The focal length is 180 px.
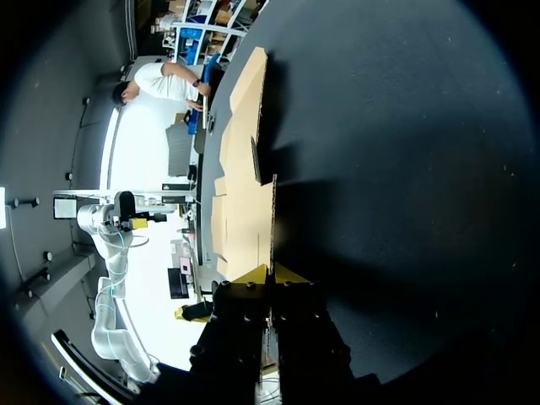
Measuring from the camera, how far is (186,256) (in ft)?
9.708

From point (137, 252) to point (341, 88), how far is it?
3.707 m

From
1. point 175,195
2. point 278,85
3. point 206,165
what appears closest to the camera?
point 278,85

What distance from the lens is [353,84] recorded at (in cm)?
8.7

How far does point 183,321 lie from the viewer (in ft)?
8.501

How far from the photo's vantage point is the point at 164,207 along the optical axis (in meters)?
1.574

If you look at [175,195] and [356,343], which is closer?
[356,343]

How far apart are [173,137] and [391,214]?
11.289ft

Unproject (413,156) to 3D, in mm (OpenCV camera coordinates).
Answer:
(65, -21, 60)

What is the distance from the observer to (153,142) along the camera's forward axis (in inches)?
106.36

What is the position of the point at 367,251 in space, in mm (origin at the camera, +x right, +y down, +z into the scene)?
(51, 26, 83)

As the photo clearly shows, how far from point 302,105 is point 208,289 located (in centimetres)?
353.0

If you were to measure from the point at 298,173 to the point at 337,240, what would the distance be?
0.208 ft

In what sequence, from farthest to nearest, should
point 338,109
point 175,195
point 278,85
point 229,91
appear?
point 175,195 → point 229,91 → point 278,85 → point 338,109

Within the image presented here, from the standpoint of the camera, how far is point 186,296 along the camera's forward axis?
2.682 meters

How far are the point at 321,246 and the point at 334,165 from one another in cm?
5.4

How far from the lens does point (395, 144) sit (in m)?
0.069

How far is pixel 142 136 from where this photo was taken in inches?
101.92

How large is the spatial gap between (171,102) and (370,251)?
3.992 meters

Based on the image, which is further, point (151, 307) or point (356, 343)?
point (151, 307)

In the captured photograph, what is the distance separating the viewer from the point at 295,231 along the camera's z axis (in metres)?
0.142

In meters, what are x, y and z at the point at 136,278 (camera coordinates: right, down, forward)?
(-2.570, 1.423, 2.414)

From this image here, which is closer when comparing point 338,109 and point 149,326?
point 338,109
